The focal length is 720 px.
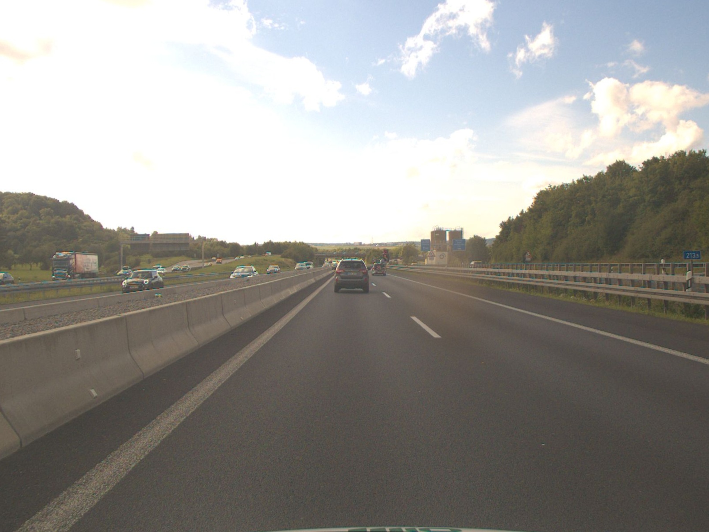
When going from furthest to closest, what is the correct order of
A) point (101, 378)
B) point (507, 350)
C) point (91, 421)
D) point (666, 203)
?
point (666, 203), point (507, 350), point (101, 378), point (91, 421)

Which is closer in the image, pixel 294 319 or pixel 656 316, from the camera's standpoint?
pixel 294 319

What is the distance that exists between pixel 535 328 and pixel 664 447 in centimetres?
1113

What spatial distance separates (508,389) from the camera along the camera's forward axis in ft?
29.2

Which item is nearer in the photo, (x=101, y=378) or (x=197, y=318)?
(x=101, y=378)

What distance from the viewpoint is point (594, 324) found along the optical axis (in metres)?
18.0

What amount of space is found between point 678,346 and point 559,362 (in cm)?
380

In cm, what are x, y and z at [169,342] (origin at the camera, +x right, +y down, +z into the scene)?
(-289, 114, 1123)

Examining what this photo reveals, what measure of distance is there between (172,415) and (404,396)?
2.64 m

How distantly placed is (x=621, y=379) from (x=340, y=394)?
3.92 metres

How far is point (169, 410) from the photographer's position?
743 centimetres

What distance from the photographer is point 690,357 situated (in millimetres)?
11592

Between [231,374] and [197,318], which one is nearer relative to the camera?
[231,374]

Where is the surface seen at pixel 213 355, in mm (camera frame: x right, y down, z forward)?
(-2349, 1420, 12022)

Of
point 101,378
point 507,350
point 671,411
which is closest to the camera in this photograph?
point 671,411

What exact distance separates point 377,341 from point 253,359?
3549 mm

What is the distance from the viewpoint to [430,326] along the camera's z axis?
57.5 feet

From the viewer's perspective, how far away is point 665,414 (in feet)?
24.3

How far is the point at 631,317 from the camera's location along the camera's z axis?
20289mm

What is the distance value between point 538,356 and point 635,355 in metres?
1.68

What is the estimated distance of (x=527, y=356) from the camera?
11961mm

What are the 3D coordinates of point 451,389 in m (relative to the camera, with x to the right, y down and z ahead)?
(1.22, 1.47, 8.95)

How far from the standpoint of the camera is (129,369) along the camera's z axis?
355 inches
